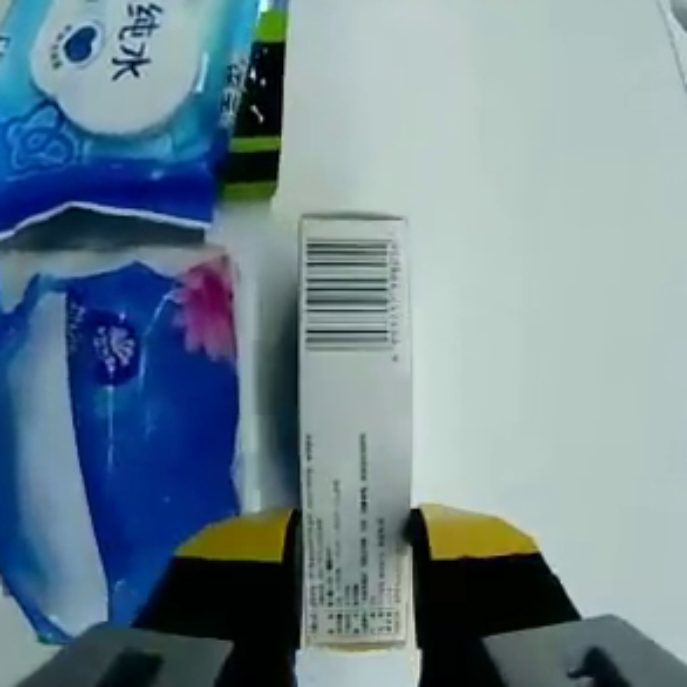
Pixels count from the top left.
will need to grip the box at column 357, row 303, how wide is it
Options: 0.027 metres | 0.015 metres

0.027 metres

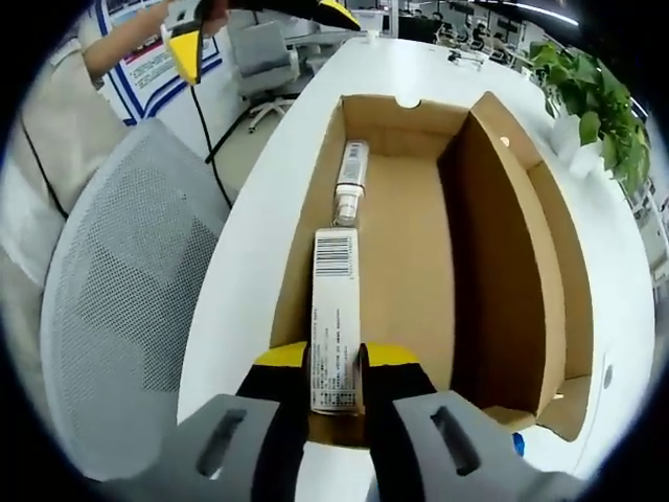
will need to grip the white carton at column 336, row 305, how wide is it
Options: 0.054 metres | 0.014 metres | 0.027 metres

0.027 metres

